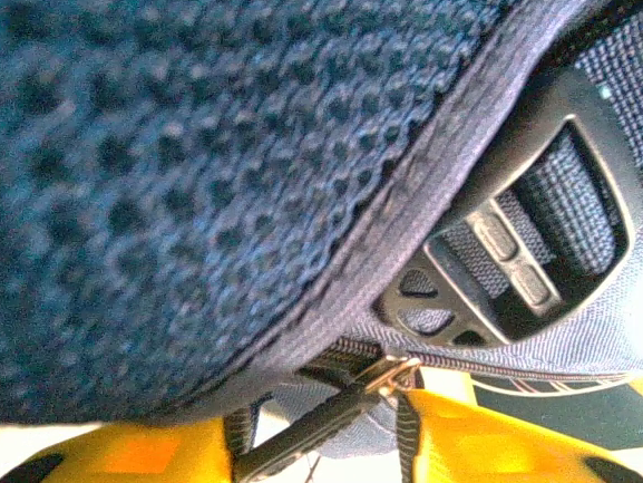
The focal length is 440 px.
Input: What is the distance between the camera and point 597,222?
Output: 7.5 cm.
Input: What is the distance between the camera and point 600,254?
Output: 7.7 cm.
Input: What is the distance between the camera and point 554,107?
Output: 6.6 cm.
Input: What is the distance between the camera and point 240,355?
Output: 6.4 cm.
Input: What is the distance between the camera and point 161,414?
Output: 6.7 cm.
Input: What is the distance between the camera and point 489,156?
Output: 6.8 cm.
